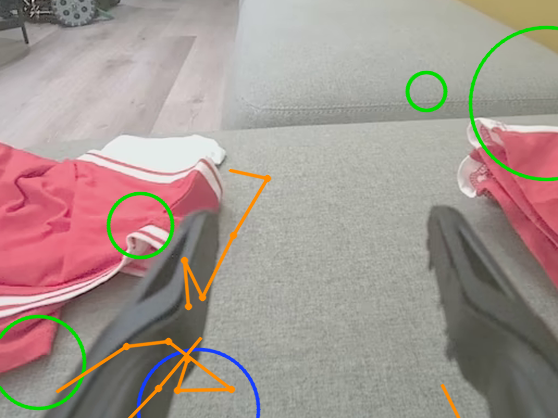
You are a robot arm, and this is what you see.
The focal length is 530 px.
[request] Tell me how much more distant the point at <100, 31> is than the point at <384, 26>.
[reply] 162.6 centimetres
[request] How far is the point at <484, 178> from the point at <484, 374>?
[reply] 26.6 centimetres
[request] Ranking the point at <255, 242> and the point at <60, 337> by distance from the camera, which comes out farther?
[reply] The point at <255, 242>
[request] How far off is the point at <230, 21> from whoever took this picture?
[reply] 268.8 centimetres
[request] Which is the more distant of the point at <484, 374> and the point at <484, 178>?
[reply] The point at <484, 178>
